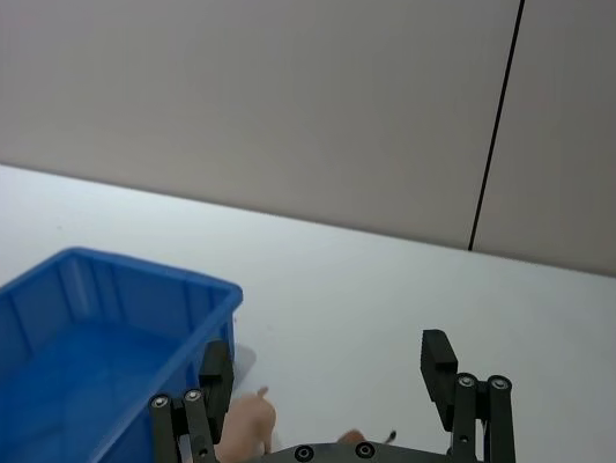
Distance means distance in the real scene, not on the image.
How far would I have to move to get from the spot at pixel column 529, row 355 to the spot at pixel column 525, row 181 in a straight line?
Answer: 205 mm.
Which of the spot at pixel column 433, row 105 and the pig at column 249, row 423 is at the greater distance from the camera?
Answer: The spot at pixel column 433, row 105.
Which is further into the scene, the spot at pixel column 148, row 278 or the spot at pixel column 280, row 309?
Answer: The spot at pixel column 280, row 309.
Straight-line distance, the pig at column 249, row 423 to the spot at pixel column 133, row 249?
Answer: 338 mm.
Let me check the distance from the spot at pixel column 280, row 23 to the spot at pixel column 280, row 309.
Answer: 328 mm.
